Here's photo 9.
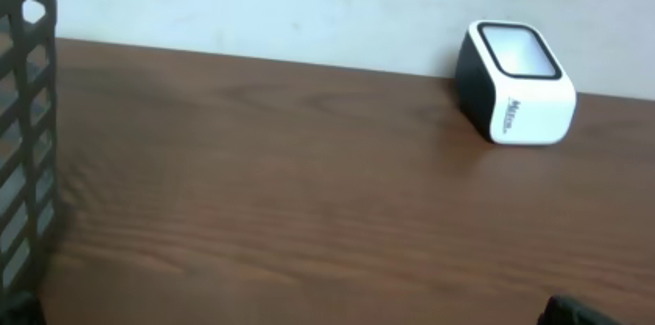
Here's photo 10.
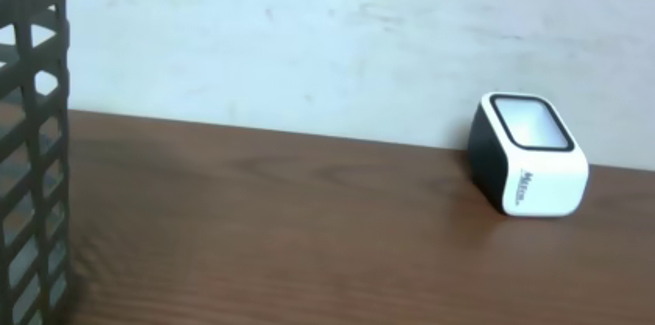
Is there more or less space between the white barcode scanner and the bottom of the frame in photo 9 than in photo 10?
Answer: More
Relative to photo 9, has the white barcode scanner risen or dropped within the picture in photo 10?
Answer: Dropped
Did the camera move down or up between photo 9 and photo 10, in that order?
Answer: Up
